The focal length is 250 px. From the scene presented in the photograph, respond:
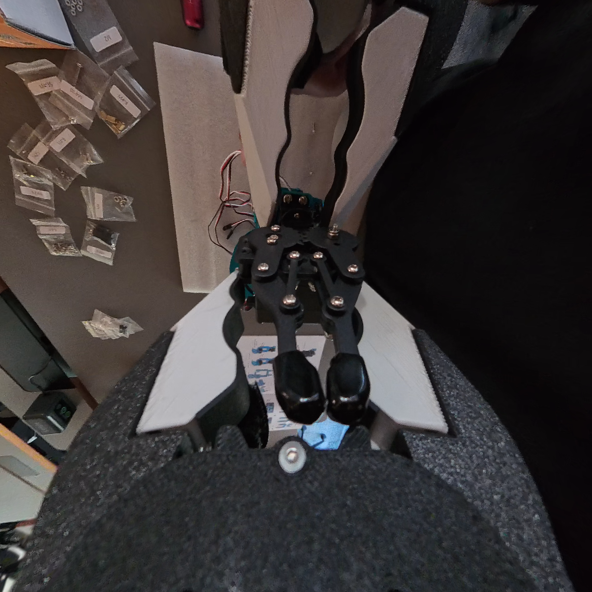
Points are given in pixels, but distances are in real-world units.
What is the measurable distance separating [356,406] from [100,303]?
508mm

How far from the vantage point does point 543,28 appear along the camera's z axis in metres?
0.203

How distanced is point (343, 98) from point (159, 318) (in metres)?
0.451

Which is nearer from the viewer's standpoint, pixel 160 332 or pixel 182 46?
pixel 182 46

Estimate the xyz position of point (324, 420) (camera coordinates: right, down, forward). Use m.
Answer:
(0.123, 0.536, 1.068)

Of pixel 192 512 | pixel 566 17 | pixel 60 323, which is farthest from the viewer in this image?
pixel 60 323

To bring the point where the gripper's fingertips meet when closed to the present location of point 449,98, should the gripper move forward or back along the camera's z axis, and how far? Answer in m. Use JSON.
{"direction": "forward", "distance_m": 0.136}

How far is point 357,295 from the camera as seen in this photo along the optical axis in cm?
9.3

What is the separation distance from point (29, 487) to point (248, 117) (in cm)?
237.8

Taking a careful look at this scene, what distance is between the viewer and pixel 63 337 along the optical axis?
1.516 feet

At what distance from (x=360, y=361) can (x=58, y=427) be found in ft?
2.443

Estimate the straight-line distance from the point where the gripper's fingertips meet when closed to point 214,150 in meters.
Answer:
0.259

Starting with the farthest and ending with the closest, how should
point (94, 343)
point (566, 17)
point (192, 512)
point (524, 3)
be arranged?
point (94, 343)
point (524, 3)
point (566, 17)
point (192, 512)

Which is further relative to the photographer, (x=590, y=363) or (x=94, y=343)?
(x=94, y=343)

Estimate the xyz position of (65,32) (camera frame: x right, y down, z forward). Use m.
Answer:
(-0.219, -0.251, 0.236)

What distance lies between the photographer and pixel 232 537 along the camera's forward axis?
4.1 centimetres

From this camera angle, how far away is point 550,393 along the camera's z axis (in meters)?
0.171

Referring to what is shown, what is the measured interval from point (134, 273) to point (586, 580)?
545 millimetres

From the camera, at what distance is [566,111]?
0.181 m

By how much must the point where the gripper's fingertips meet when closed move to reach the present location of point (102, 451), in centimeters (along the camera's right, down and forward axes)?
(-4.4, 4.9, -9.7)

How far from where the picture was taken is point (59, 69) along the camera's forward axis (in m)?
0.258

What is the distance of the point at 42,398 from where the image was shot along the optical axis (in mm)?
527

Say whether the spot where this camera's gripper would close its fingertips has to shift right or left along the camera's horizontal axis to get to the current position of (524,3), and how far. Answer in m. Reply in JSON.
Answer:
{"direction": "right", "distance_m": 0.218}

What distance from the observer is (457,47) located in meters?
1.035

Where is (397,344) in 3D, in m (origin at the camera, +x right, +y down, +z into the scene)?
(0.034, 0.017, 0.084)

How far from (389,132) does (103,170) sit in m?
0.360

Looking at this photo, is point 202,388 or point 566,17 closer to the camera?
point 202,388
